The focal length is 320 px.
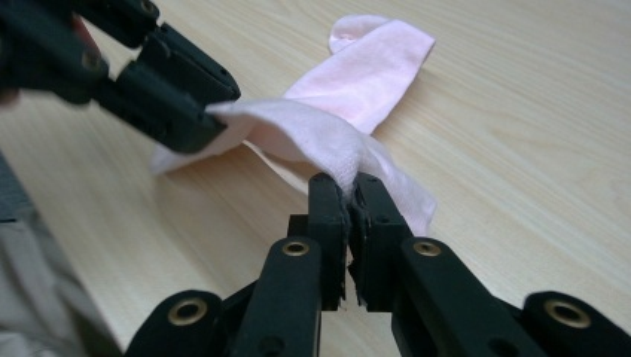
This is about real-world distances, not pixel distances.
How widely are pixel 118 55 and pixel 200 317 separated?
0.891 feet

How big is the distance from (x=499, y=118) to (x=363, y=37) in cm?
11.1

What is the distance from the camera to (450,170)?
20.2cm

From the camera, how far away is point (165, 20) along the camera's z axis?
0.282m

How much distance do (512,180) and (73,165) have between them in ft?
0.884

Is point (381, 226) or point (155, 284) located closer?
point (381, 226)

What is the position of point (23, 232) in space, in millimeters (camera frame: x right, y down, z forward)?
(-194, 36, 214)

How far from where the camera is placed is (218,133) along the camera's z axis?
12.4 cm

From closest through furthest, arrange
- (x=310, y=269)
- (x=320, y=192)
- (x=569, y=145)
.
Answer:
(x=310, y=269)
(x=320, y=192)
(x=569, y=145)

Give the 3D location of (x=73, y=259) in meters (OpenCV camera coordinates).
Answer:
(-0.124, 0.042, 0.164)

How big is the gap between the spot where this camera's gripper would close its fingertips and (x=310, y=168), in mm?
85

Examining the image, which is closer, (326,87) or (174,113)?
(174,113)

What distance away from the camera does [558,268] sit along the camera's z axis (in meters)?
0.169

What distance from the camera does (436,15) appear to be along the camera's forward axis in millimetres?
299

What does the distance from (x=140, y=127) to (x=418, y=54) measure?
17.7 centimetres

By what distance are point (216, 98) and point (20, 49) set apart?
60mm

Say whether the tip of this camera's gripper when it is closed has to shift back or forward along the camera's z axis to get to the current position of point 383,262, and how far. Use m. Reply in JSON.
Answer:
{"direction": "back", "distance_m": 0.036}

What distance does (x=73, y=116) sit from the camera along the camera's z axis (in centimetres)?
21.7

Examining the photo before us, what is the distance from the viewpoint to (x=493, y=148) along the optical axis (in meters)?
0.213

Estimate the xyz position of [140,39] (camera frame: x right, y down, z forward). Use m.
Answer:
(-0.073, -0.058, 0.135)

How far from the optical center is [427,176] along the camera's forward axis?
0.199 meters

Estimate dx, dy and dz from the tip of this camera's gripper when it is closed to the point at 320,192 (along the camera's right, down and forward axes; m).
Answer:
(-0.007, -0.002, -0.019)

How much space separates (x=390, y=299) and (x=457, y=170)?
0.148m

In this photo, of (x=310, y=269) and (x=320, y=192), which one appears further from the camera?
(x=320, y=192)

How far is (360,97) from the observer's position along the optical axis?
0.219m

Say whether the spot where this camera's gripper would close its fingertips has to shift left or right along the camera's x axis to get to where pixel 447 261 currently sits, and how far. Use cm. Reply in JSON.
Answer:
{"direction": "right", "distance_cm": 1.9}

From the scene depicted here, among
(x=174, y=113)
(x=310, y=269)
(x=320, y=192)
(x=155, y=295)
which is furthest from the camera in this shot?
(x=155, y=295)
